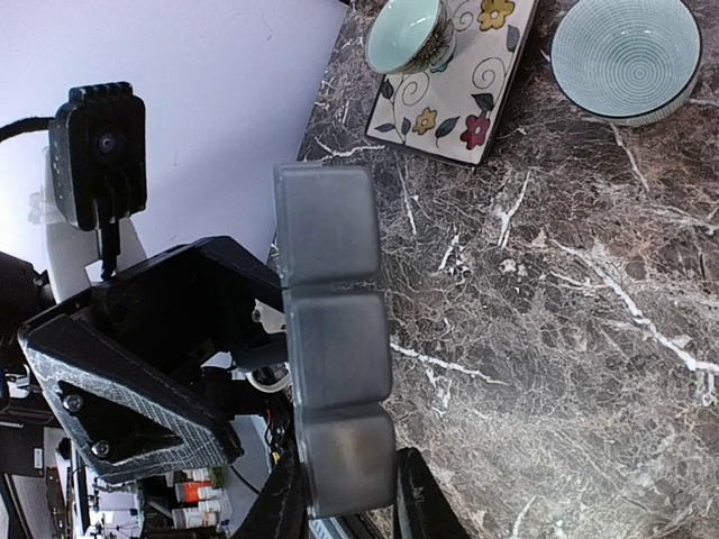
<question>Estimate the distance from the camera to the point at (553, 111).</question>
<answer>around 10.9 inches</answer>
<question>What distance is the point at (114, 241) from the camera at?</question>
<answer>around 5.6 inches</answer>
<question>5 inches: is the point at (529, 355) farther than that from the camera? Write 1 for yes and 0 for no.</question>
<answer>1</answer>
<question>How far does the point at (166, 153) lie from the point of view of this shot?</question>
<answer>around 24.2 inches</answer>
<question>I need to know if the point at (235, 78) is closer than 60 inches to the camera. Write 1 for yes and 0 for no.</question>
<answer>1</answer>
